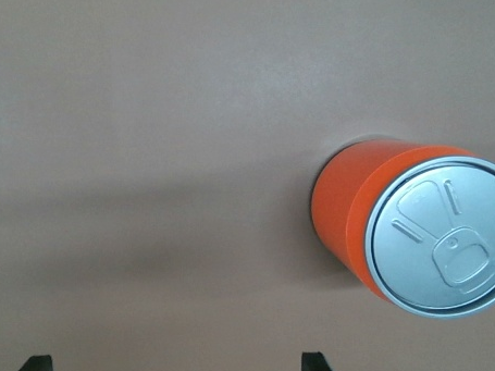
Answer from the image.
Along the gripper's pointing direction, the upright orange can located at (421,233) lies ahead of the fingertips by 0.245 m.
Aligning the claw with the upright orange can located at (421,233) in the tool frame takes 0.224 m to the right and 0.005 m up.
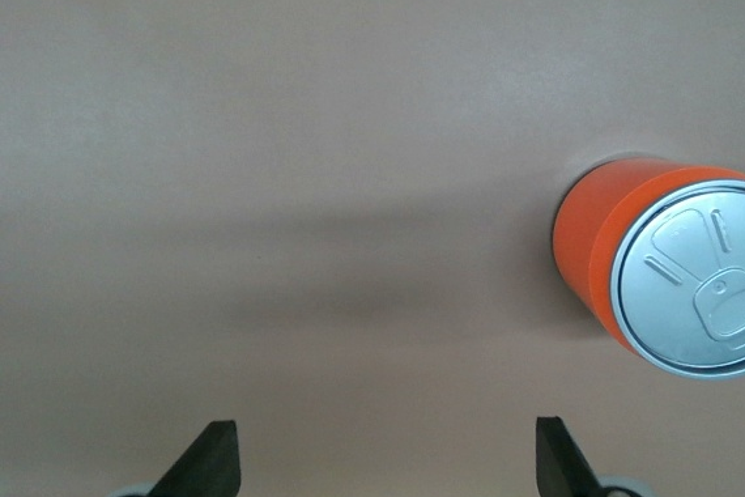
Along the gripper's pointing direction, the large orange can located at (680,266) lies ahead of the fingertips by 0.236 m.
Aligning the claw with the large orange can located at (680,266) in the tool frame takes 0.218 m to the right and 0.013 m up.
